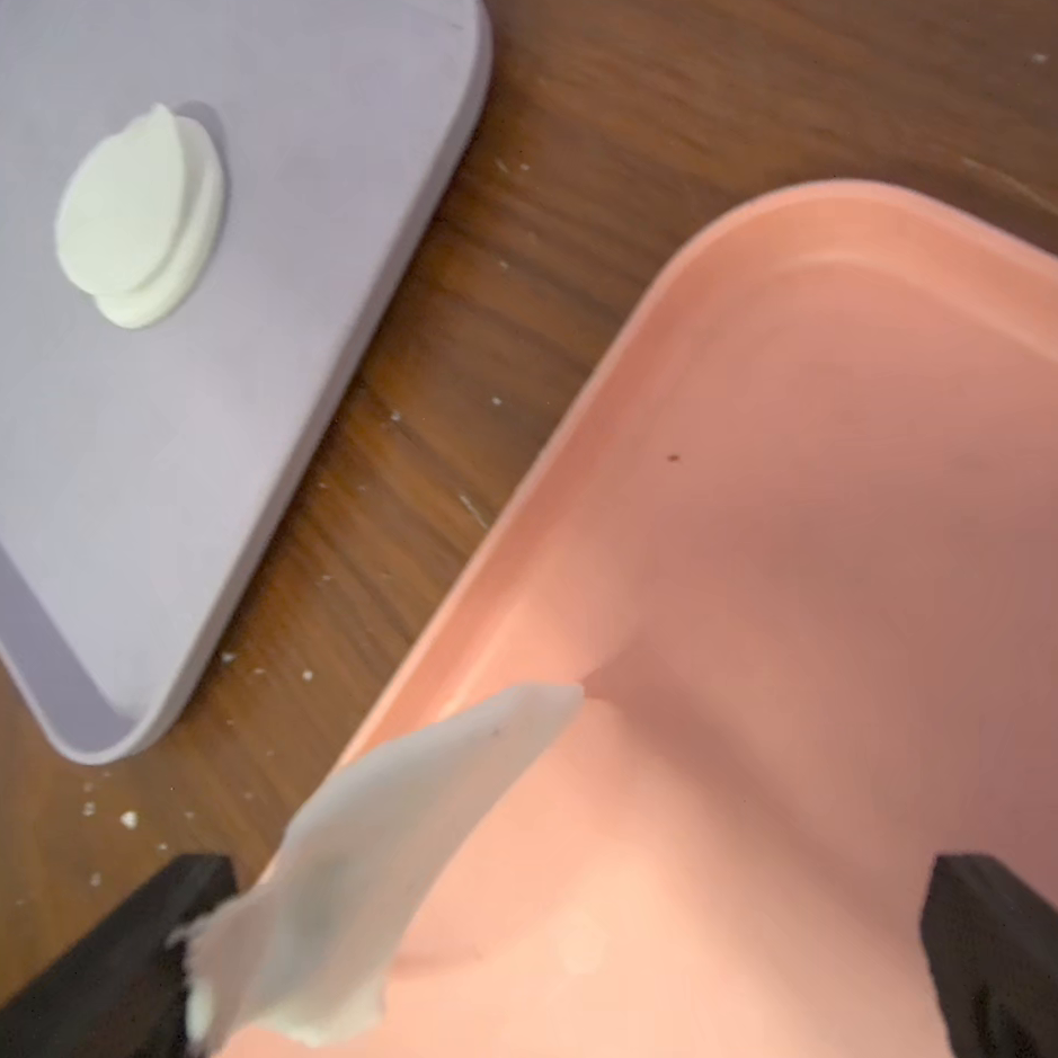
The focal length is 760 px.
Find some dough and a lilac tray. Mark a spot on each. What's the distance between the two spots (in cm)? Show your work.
Dough: at (139, 219), depth: about 25.0 cm
Lilac tray: at (94, 453), depth: about 24.9 cm
Offset in the image plane: about 7.4 cm
Depth offset = 25.0 - 24.9 = 0.1 cm
Straight-line distance = sqrt(offset in the image plane^2 + depth offset^2) = sqrt(7.4^2 + 0.1^2) = 7.4 cm
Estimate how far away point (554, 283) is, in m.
0.179
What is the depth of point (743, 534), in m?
0.145
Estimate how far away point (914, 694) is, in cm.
12.7
